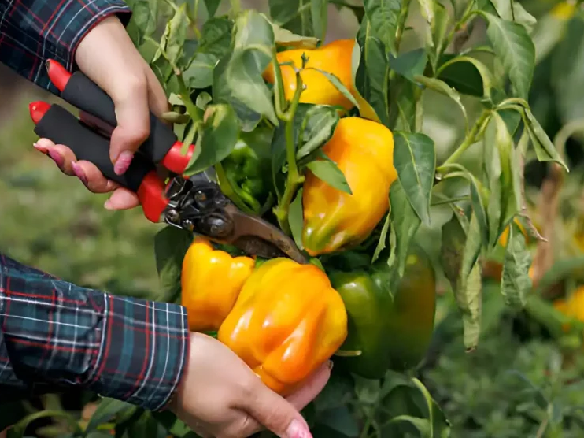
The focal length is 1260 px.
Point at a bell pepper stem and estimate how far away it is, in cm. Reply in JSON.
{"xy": [291, 159], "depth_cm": 79.2}
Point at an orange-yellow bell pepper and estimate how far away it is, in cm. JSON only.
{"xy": [285, 322], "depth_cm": 79.4}
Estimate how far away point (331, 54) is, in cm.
85.8
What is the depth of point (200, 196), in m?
0.825
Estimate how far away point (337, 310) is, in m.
0.819
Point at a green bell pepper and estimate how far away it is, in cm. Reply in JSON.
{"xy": [388, 315], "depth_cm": 85.7}
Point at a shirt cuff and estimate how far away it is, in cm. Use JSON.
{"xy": [141, 351], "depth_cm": 76.9}
